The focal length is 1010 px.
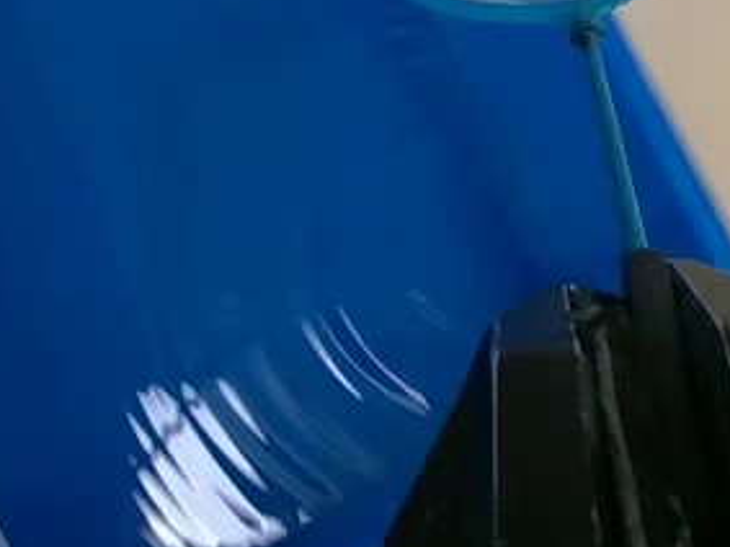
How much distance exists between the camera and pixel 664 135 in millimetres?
251

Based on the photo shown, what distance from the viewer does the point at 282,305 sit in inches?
10.60

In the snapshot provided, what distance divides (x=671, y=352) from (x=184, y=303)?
19.8cm

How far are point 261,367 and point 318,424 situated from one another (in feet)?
0.066

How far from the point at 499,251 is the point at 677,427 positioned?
222 mm

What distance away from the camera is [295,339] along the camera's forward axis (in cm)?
26.7

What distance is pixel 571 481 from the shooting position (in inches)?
2.40

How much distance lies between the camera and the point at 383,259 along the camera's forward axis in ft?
0.921

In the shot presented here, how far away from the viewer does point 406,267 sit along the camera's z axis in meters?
0.282

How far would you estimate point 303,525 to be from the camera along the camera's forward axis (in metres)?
0.250

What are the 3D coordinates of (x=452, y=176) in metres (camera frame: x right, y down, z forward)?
(0.026, -0.028, 0.293)

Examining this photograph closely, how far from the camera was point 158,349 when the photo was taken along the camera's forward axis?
255 millimetres

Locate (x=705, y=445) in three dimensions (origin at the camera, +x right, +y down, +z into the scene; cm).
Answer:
(2.3, 1.2, 6.7)

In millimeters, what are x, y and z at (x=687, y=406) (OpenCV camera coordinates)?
(23, 10, 70)

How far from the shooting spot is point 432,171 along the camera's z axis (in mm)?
291

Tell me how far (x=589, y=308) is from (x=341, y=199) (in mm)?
203

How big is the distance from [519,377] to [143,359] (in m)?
0.194
